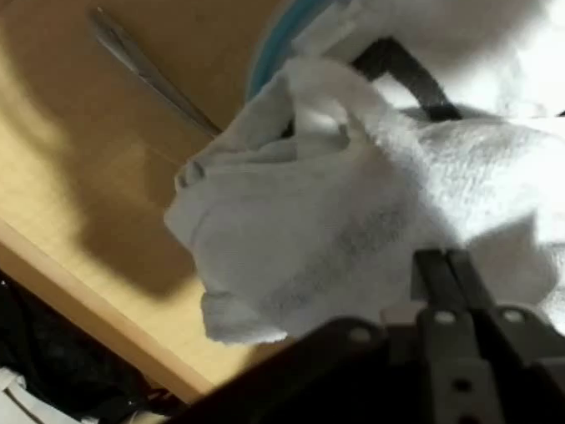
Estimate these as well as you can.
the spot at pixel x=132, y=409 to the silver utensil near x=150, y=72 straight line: 75.3 cm
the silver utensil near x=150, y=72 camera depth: 35.1 cm
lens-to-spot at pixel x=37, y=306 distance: 89.4 cm
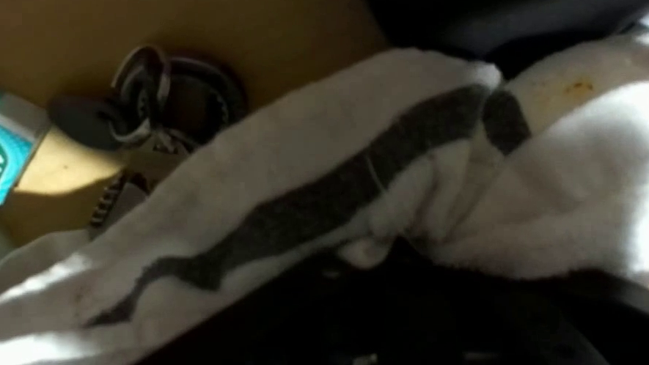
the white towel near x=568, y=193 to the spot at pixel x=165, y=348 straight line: 8.9 cm
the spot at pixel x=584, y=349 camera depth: 9.1 cm
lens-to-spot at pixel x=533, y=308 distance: 10.2 cm
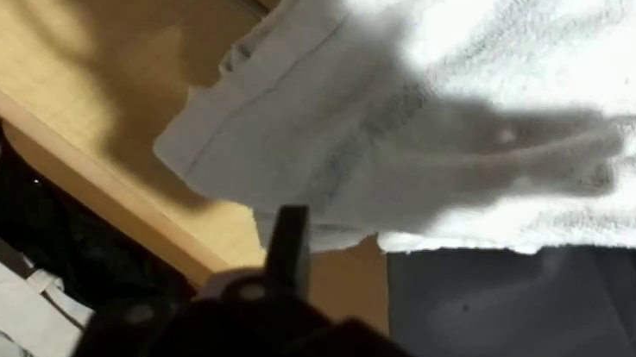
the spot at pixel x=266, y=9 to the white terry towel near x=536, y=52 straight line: 16.5 cm
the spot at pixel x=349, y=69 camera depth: 24.5 cm
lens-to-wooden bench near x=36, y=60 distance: 36.5 cm
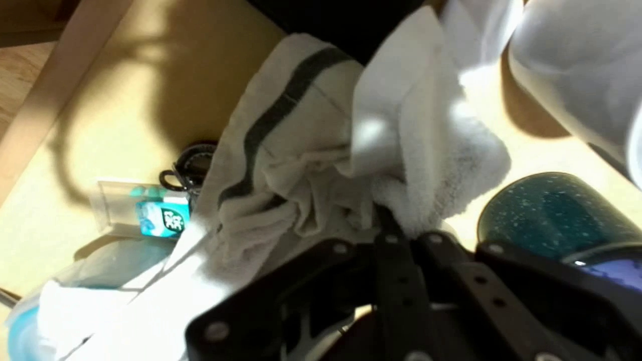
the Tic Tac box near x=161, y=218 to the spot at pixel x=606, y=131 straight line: 29.2 cm
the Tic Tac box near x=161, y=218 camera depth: 29.0 cm
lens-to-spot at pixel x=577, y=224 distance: 24.3 cm
